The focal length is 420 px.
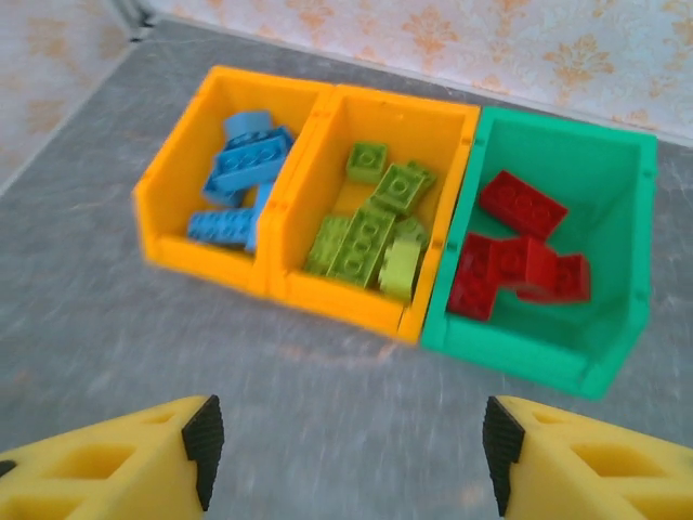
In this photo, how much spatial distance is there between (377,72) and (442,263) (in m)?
0.282

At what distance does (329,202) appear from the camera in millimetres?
377

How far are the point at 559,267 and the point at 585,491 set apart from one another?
0.280m

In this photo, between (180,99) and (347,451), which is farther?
(180,99)

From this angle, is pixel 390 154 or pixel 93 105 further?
pixel 93 105

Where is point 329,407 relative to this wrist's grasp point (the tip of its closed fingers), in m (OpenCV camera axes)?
(-0.016, 0.080, 0.227)

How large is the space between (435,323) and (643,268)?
0.427 ft

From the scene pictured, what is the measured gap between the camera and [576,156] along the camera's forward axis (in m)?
0.317

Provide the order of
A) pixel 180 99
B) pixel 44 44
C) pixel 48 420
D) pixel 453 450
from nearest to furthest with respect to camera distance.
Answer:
pixel 453 450, pixel 48 420, pixel 180 99, pixel 44 44

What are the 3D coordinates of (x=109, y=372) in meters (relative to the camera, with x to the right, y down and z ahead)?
(-0.204, 0.098, 0.356)

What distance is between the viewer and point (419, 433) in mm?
304

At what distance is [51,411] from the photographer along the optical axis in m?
0.348

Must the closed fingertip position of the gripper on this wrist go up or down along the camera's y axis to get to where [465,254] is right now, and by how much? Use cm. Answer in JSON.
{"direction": "up", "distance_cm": 3.7}

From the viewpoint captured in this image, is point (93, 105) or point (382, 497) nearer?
point (382, 497)

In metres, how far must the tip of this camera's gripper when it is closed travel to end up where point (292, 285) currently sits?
0.231

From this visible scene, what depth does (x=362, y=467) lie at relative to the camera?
30.0 cm

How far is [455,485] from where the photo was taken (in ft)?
0.943

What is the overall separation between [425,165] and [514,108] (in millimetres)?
117

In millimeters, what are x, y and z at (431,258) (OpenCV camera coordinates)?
(52, 1, 275)

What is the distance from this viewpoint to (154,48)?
53.3cm

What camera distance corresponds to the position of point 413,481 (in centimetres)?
29.2

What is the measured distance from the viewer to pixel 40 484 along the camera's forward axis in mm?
57

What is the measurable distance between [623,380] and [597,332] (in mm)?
54

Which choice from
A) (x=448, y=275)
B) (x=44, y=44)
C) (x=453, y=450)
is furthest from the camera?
(x=44, y=44)

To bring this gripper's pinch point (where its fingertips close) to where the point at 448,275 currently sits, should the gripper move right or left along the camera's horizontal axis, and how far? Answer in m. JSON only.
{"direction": "right", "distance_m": 0.062}

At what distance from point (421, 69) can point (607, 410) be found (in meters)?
0.373

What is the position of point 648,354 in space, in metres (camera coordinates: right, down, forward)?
(0.217, 0.072, 0.306)
